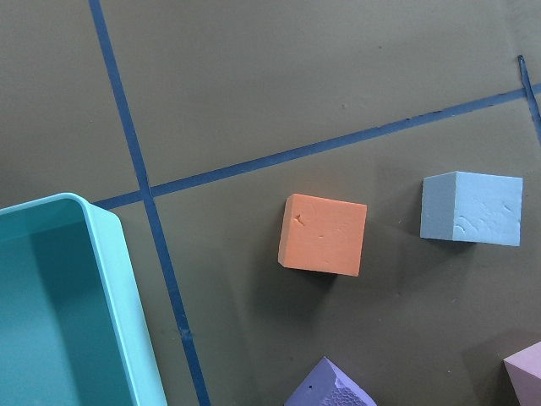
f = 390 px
Pixel [232, 241] is how far from the camera in millimetres? Number only. Answer: 372
Q: distance between pixel [485, 281] and pixel [3, 203] in millimetres? Number only. Answer: 465
Find the depth of pixel [355, 101]. [millimetres] Number only. Answer: 390
Looking at this photo, what's the depth of pixel [95, 298] in millimetres? Number only. Answer: 355
Report the depth value at pixel [485, 281]. [millimetres] Number only. Answer: 393
